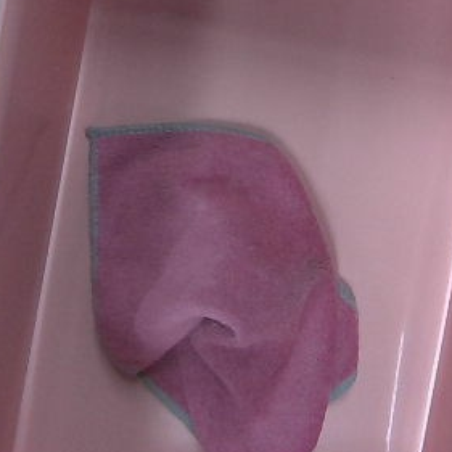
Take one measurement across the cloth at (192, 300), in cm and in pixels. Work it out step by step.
Physical span ≈ 14.2 cm
Endpoints: (93, 303), (353, 297)
Apparent span = √((353 - 93)² + (303 - 297)²) = 260 px
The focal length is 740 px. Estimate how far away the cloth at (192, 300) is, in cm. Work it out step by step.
Distance from the camera = focal length · physical span / apparent span = 740 · 14.2 / 260 = 40.4 cm
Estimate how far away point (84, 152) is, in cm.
41.0
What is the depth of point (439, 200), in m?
0.412
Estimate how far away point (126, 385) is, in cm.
41.4
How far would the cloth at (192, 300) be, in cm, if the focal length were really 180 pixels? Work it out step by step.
Distance from the camera = focal length · physical span / apparent span = 180 · 14.2 / 260 = 9.8 cm
